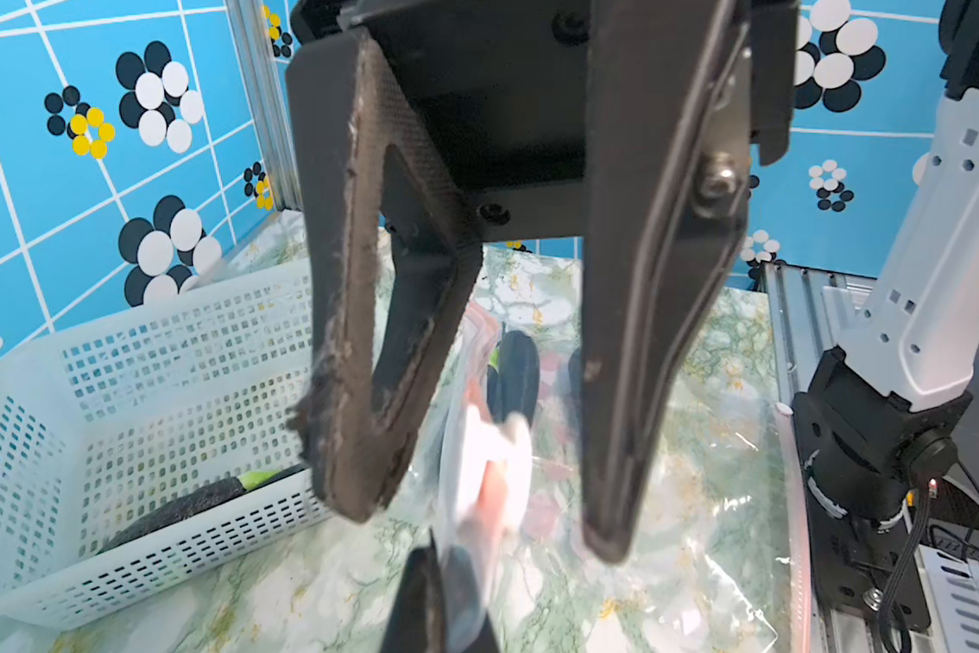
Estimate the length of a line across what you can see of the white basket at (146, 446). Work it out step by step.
Actual span ~ 25.4 cm
Edges: (84, 324), (168, 587)
Apparent span = sqrt((168 - 84)**2 + (587 - 324)**2) = 276 px
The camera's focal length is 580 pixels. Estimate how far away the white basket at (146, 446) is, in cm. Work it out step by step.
Depth = focal length * actual span / apparent span = 580 * 25.4 / 276 = 53.4 cm
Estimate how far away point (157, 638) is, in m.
0.45
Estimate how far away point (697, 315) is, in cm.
10.9
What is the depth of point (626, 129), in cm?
8.6
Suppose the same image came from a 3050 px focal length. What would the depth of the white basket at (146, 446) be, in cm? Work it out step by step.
Depth = focal length * actual span / apparent span = 3050 * 25.4 / 276 = 280.7 cm
